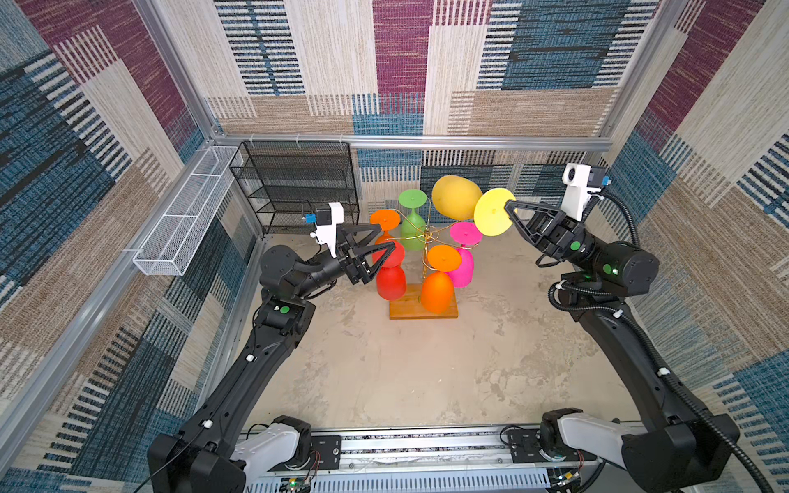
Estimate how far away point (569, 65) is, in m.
0.828
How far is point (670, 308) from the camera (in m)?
0.766
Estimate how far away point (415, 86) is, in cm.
86.3
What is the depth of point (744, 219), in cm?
59.4
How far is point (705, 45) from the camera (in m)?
0.665
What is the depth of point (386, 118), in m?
0.939
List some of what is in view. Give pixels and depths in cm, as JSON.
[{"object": "green wine glass", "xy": [412, 237], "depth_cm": 77.1}, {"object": "wooden rack base", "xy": [405, 307], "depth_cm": 99.4}]
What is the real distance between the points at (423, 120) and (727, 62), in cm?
66.2
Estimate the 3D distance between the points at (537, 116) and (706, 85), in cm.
36.9
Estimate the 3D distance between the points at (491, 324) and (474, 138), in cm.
58.8
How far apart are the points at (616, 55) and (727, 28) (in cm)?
22.8
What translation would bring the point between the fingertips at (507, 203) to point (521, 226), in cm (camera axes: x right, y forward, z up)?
2.4, 0.4, -3.5
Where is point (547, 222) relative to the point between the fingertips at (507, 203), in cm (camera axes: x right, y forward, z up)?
6.4, 0.1, -2.8
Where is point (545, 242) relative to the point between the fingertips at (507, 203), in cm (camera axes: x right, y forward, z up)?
5.6, -1.0, -6.1
